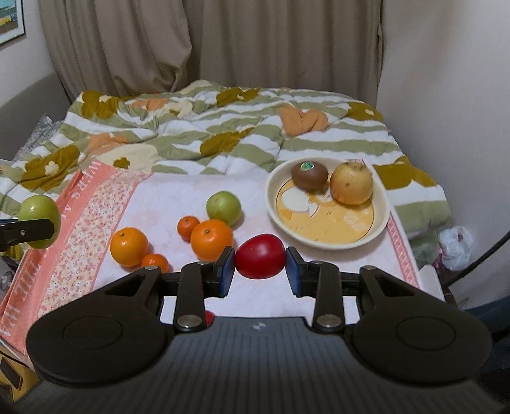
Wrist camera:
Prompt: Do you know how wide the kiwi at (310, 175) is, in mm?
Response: 61 mm

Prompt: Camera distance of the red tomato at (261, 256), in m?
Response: 0.133 m

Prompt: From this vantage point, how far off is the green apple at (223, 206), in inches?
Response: 13.3 in

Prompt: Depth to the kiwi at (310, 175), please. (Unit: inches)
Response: 14.9 in

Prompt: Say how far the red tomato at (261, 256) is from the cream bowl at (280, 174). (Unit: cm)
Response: 28.3 cm

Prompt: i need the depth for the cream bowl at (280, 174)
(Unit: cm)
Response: 40.5 cm

